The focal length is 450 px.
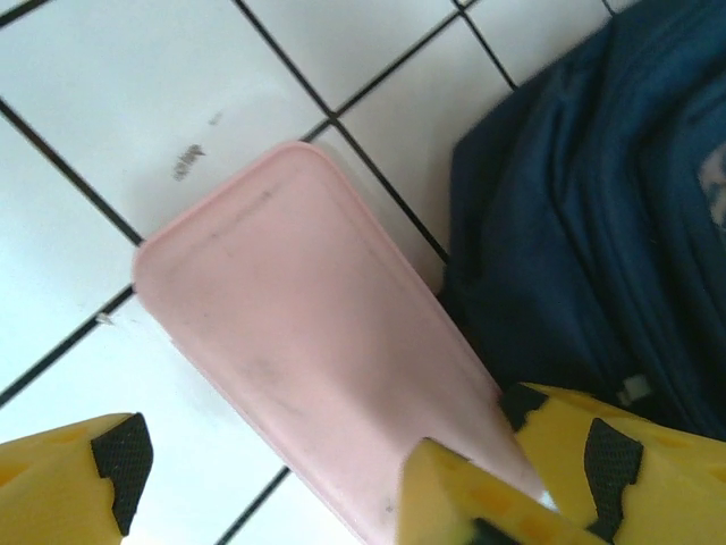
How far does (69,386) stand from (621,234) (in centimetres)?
21.4

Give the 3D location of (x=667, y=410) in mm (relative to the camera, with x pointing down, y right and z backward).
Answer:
(54, 123, -178)

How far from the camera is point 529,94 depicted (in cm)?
21.0

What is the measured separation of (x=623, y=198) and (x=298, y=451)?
0.502 ft

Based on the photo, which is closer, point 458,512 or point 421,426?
point 458,512

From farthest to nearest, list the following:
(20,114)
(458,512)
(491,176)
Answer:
(491,176) → (20,114) → (458,512)

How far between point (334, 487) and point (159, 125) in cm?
16.0

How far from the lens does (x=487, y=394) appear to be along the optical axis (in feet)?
0.67

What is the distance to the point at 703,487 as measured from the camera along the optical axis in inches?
2.53

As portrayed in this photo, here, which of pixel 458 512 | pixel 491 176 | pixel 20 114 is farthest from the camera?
pixel 491 176

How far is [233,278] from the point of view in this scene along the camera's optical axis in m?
0.16

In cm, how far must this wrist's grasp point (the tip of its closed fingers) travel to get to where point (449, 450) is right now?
4.9

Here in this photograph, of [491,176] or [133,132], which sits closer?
[133,132]

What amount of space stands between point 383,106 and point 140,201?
0.394 ft

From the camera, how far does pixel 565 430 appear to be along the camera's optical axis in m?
0.18

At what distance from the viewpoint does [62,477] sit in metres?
0.07

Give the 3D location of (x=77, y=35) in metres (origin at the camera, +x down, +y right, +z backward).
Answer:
(-0.092, -0.108, -0.170)

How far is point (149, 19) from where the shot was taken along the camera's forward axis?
7.08 inches

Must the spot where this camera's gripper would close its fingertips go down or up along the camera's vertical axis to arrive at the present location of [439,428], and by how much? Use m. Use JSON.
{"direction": "down", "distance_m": 0.031}

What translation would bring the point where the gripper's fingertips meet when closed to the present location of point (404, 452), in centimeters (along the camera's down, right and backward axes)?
(3.8, 1.6, -9.0)

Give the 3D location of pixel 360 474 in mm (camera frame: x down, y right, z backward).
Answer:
(78, 0, -177)

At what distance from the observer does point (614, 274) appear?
0.571ft

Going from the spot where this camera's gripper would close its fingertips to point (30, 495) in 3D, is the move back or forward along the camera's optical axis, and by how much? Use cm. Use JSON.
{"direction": "back", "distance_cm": 3.1}

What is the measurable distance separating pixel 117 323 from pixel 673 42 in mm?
236

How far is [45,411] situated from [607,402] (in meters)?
0.22

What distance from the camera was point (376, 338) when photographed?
18.0cm

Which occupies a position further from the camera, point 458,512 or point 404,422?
point 404,422
